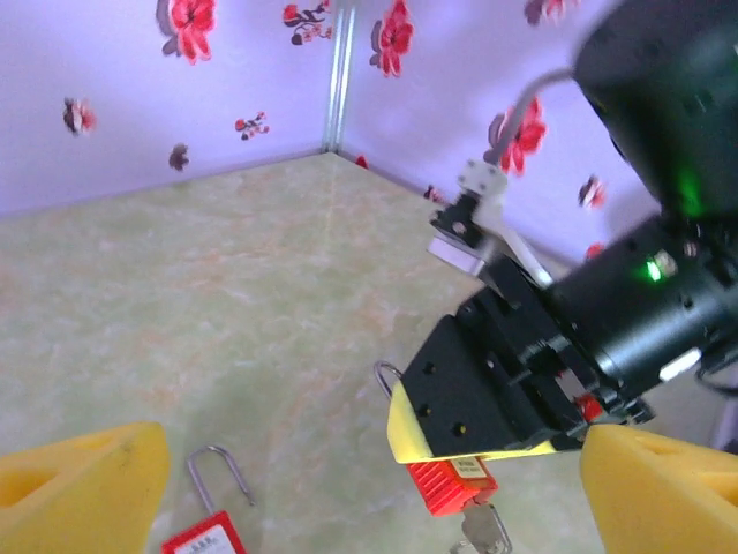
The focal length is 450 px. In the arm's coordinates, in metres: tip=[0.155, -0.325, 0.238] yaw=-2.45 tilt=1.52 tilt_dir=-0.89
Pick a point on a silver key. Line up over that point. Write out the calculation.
Silver key: at (486, 533)
Going straight down, the gripper lands: below the image
Gap right in the image ≈ 0.066 m
Gap up in the image ≈ 0.041 m
Image right, in the arm's axes = (cos(yaw), sin(yaw)) = (cos(-2.45), sin(-2.45)) = (-0.770, -0.638)
Image up, in the arm's axes = (-sin(yaw), cos(yaw)) = (0.638, -0.770)
Move = gap right * image right + gap up * image up = 0.066 * (-0.770, -0.638) + 0.041 * (0.638, -0.770) = (-0.025, -0.074) m
New position = tip + move = (0.155, -0.325) + (-0.025, -0.074) = (0.130, -0.399) m
Length of the move = sqrt((-0.025)^2 + (-0.074)^2) = 0.078 m
Lined up already (within 0.02 m)? 0.078 >= 0.02, so no
